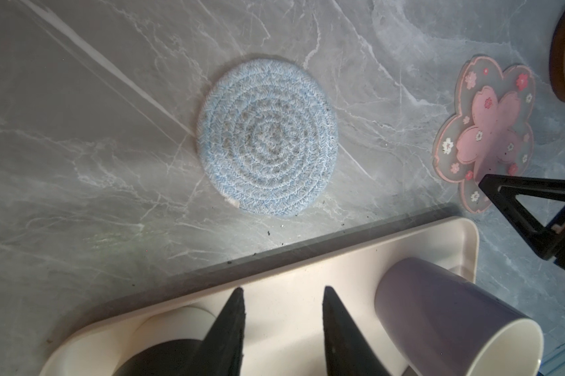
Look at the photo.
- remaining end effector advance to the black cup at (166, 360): 0.6 cm
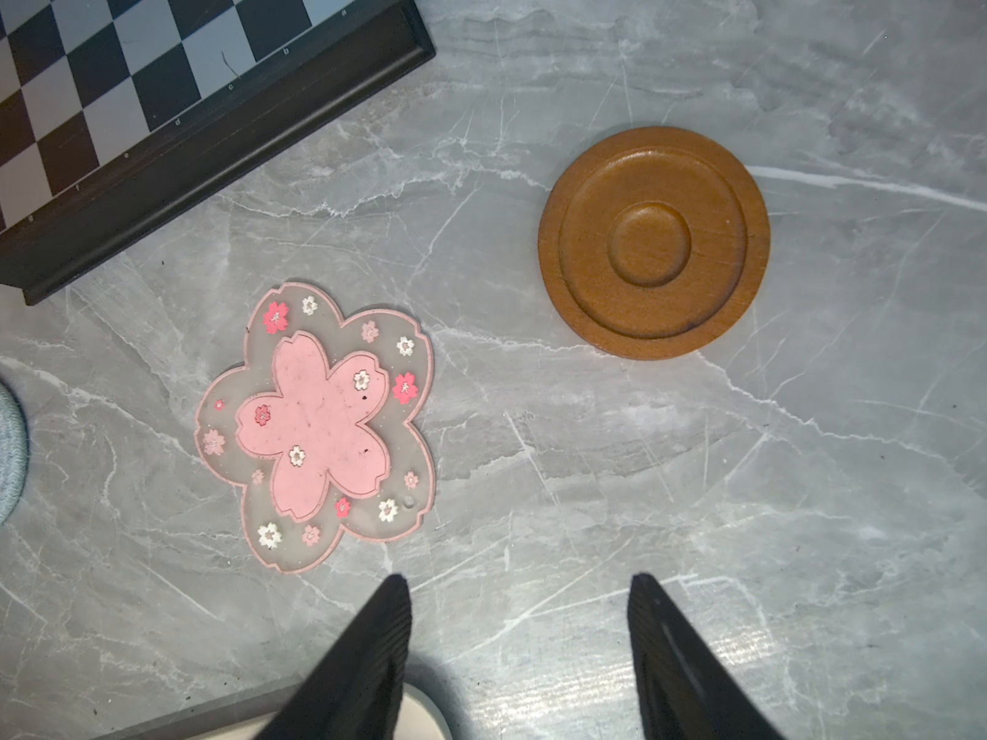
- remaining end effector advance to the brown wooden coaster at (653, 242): 15.1 cm
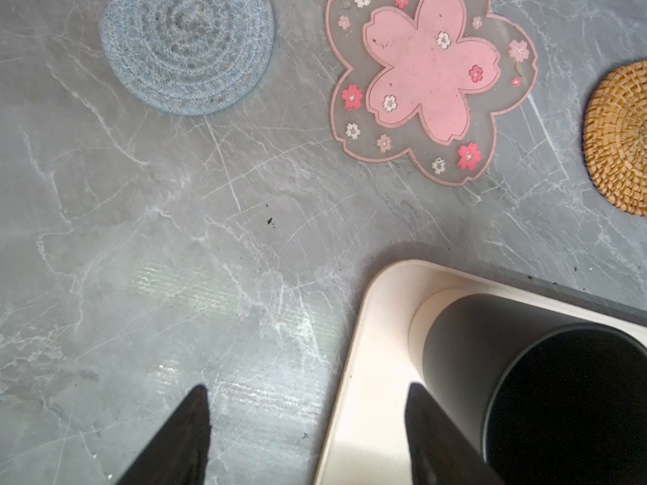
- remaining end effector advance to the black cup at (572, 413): 5.8 cm
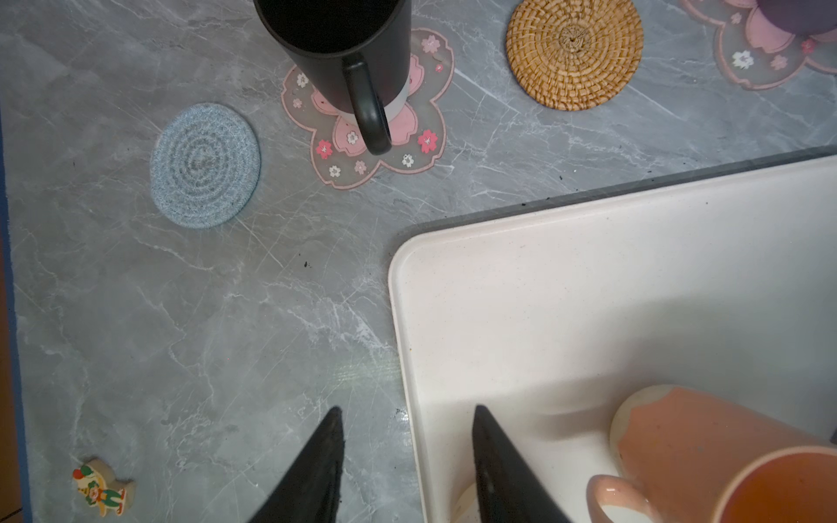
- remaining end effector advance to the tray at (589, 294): 13.2 cm
